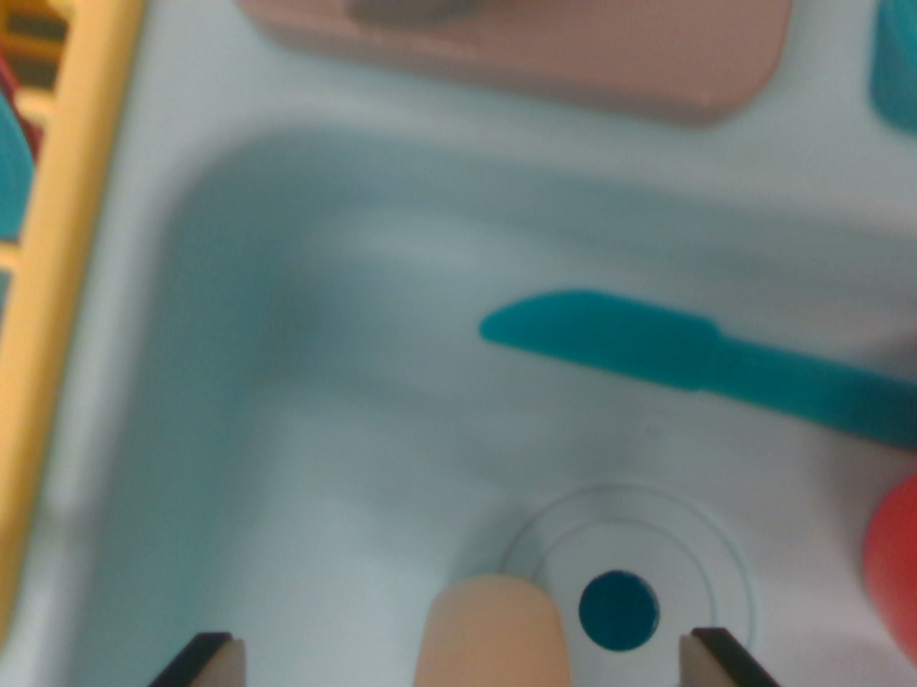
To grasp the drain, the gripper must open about 0.02 m.
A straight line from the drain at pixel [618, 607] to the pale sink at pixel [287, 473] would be 0.08 m long.
